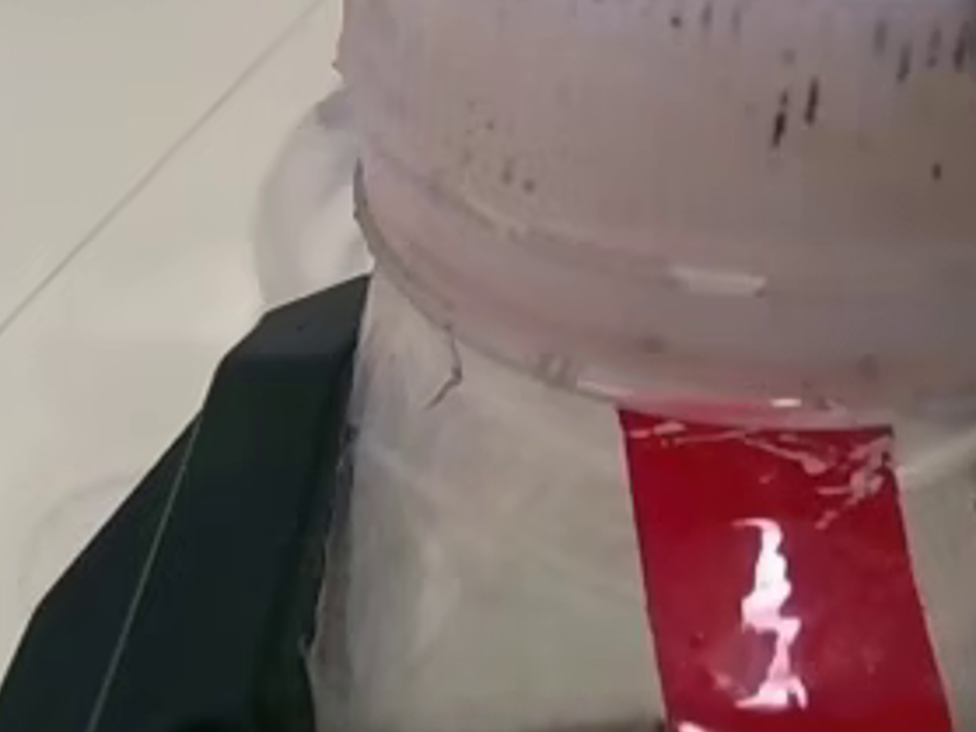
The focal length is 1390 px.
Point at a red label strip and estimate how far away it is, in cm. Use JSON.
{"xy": [806, 702], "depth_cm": 5.7}
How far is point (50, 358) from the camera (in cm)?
33.1
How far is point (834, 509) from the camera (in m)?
0.06
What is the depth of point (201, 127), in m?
0.43
